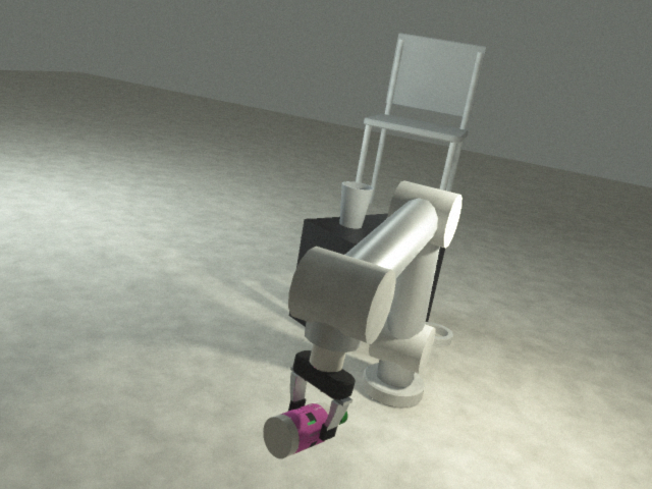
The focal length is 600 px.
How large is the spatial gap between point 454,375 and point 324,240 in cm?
47.2

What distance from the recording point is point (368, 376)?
4.488ft

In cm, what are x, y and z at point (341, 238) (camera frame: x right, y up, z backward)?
(3.9, 1.4, -149.4)

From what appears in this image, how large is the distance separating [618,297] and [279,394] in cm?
160.1

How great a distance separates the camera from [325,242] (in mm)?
1542

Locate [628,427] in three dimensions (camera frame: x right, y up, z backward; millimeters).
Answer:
(708, -428, -1411)

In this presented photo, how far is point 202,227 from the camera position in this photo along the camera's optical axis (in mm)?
2304

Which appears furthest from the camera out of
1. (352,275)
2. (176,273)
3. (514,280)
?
(514,280)

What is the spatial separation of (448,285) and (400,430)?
0.961 m

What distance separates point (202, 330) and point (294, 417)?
2.317 feet

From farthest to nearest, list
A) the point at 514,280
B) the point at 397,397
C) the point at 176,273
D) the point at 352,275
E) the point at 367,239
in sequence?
1. the point at 514,280
2. the point at 176,273
3. the point at 397,397
4. the point at 367,239
5. the point at 352,275

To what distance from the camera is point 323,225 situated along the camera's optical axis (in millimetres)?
1571

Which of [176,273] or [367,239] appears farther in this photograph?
[176,273]

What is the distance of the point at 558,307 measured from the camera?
83.15 inches

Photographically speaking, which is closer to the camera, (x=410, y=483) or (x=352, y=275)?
(x=352, y=275)

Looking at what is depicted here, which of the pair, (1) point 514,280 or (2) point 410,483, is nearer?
(2) point 410,483

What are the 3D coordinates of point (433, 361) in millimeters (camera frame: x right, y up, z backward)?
(280, -304, -1568)

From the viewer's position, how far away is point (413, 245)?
3.315ft

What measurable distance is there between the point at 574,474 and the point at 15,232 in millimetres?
1741

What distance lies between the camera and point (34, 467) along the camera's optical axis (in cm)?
98.3

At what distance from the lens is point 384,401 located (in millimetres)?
1326

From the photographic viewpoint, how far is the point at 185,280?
5.907 ft

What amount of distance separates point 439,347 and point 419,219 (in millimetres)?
676
